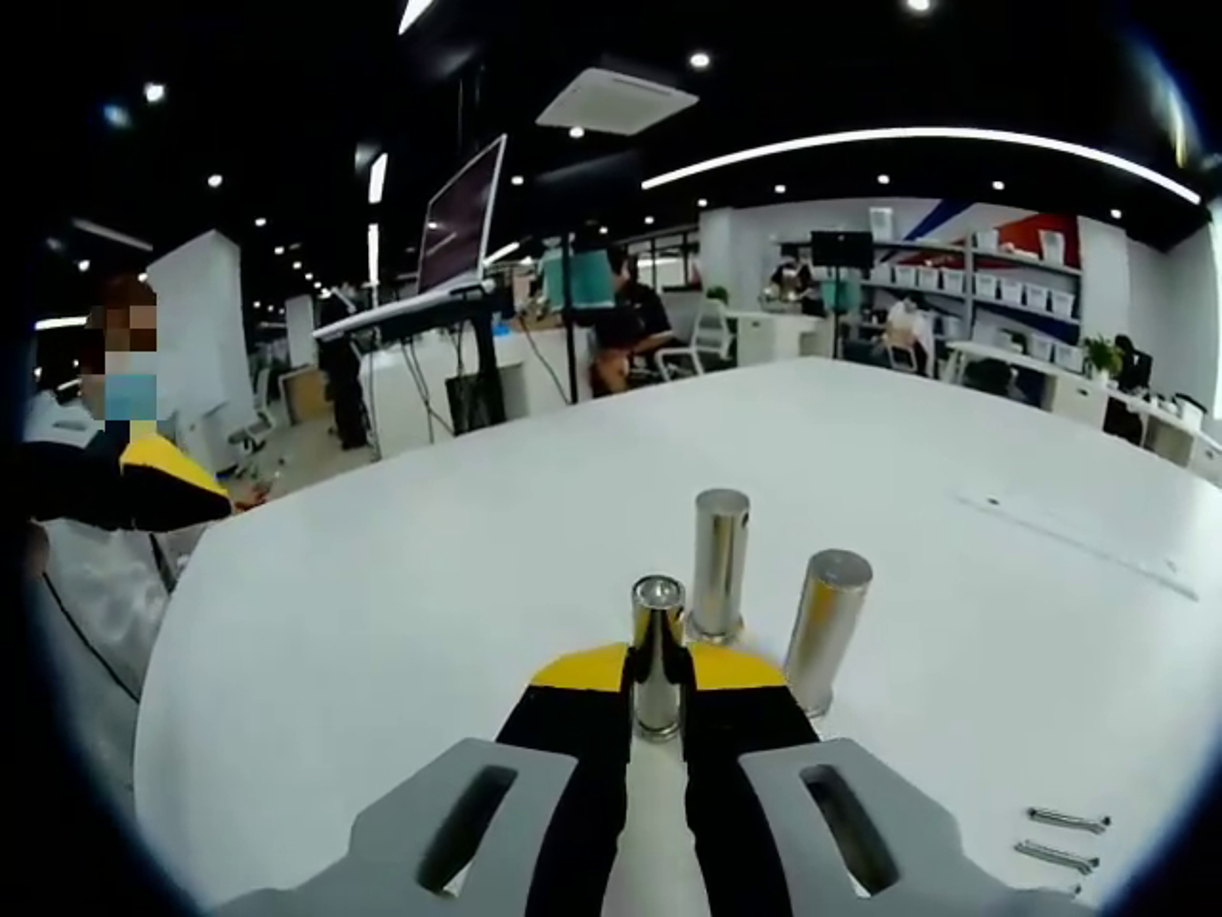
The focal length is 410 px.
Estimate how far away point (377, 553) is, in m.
0.221
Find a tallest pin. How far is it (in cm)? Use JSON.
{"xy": [718, 560], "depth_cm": 14.1}
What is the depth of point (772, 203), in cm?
455.4
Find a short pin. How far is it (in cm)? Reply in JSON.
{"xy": [657, 640], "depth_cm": 10.3}
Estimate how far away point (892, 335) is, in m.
3.285
